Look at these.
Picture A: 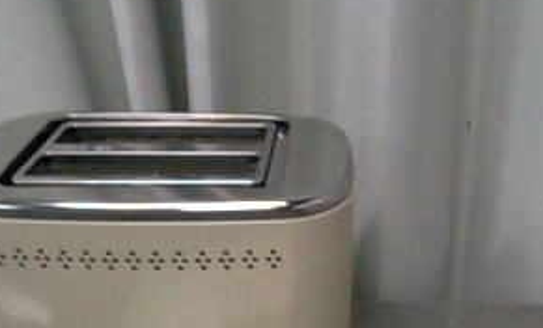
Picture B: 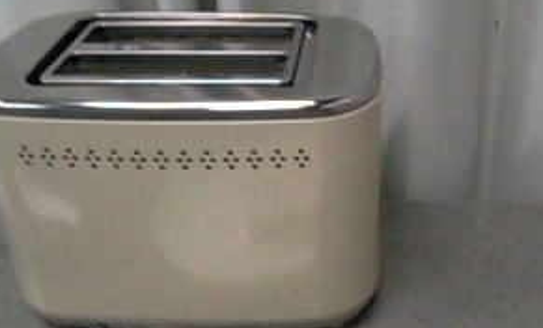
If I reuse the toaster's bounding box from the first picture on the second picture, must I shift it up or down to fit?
up
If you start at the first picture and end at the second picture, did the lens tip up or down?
down
